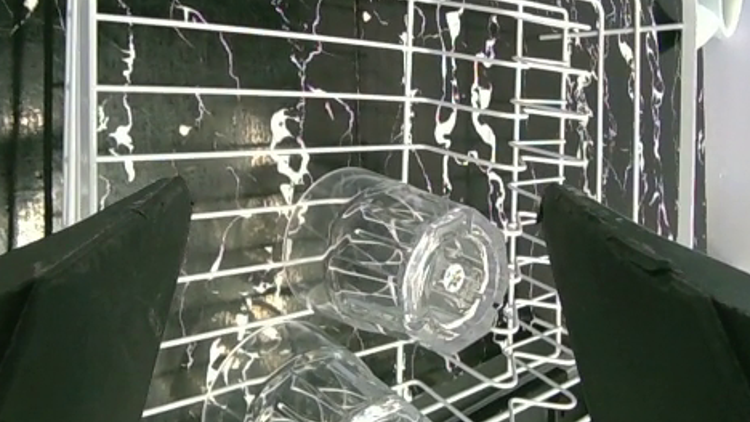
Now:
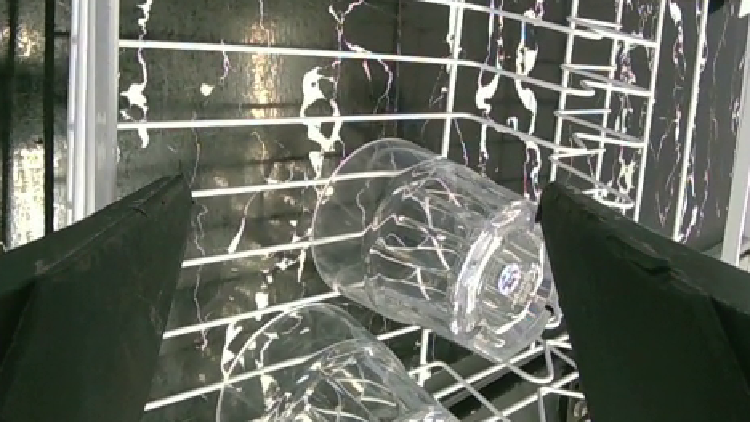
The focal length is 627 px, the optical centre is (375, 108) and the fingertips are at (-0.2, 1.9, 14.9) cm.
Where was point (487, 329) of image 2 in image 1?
[435, 323]
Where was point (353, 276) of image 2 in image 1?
[323, 293]
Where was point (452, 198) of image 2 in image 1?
[417, 216]
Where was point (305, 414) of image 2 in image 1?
[278, 411]
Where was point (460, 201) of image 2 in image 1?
[424, 218]
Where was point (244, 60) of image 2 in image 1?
[216, 103]
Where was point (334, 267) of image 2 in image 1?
[307, 286]
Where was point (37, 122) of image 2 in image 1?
[38, 160]
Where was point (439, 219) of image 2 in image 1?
[402, 236]
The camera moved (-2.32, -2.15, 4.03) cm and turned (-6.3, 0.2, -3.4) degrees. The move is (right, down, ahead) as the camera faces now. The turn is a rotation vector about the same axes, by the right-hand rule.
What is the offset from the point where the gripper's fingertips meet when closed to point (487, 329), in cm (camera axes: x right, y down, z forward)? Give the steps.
Match in image 1: (435, 323)
Lens distortion: small
With the camera's turn undone = (435, 323) rotated by (6.3, -0.2, 3.4) degrees = (421, 251)
Disparity in y = 251 - 329 = -78 px
Pixels from centre = 251 - 108 = 143 px
Depth = (focal length * move down - pixels from centre * move ahead) / disparity = (627 * (-2.15) - 143 * 4.03) / (-78) = (-1348.05 - 576.29) / (-78) = -1924.34 / (-78) = 24.7 cm
Right of the camera = (x - centre x) * depth / focal length = (487 - 375) * 24.7 / 627 = 4.4 cm
Down from the camera = (y - centre y) * depth / focal length = (329 - 108) * 24.7 / 627 = 8.7 cm
From the fingertips = (right, down, depth) - fingertips = (4.4, 8.7, 24.7) - (-0.2, 1.9, 14.9) = (4.6, 6.8, 9.8) cm
Between the fingers? no
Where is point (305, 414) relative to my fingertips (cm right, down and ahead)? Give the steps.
Match in image 1: (278, 411)
Lens distortion: small
With the camera's turn undone = (278, 411) rotated by (6.3, -0.2, 3.4) degrees = (265, 324)
Disparity in y = 324 - 414 = -90 px
Pixels from centre = 324 - 108 = 216 px
Depth = (focal length * move down - pixels from centre * move ahead) / disparity = (627 * (-2.15) - 216 * 4.03) / (-90) = (-1348.05 - 870.48) / (-90) = -2218.53 / (-90) = 24.7 cm
Right of the camera: about -2.8 cm
Down from the camera: about 12.2 cm
From the fingertips = (right, down, depth) - fingertips = (-2.8, 12.2, 24.7) - (-0.2, 1.9, 14.9) = (-2.6, 10.3, 9.8) cm
Between the fingers? no
